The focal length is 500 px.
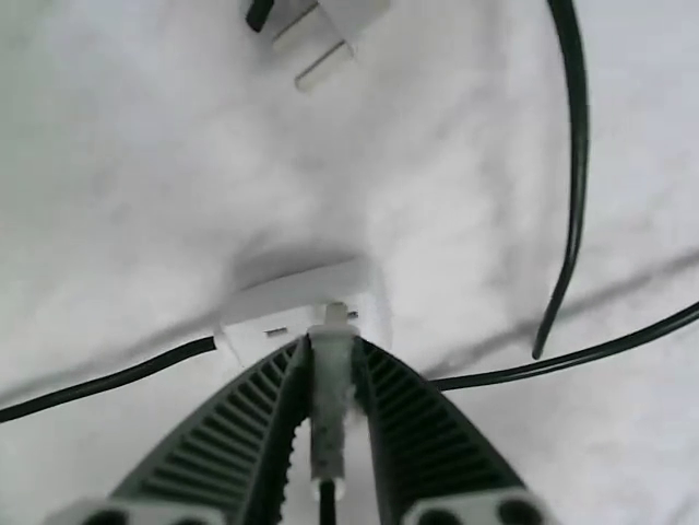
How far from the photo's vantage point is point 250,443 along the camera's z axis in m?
0.09

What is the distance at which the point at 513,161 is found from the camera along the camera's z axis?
140 millimetres

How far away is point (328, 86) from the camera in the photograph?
0.14m

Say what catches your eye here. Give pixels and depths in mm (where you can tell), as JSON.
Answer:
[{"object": "slim white plug", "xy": [329, 376], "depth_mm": 116}, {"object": "loose two-prong plug", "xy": [352, 13]}, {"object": "white outlet socket", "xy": [300, 301], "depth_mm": 152}]

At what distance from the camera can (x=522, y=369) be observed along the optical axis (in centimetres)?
16.2

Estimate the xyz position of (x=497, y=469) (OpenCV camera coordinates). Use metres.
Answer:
(0.026, 0.035, 0.083)

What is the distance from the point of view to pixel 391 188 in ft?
0.49

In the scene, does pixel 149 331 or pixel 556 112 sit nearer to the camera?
pixel 556 112

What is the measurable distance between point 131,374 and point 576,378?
155 mm

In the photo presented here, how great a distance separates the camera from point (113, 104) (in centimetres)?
14.4

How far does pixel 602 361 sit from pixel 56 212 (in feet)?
0.60

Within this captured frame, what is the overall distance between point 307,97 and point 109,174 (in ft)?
0.22

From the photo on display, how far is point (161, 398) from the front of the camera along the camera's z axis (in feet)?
0.64

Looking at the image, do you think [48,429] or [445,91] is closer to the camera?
[445,91]

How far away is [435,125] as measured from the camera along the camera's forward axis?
0.458ft

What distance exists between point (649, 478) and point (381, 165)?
0.15 metres

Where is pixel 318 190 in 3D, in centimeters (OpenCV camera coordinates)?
(-0.6, -2.1, 15.3)
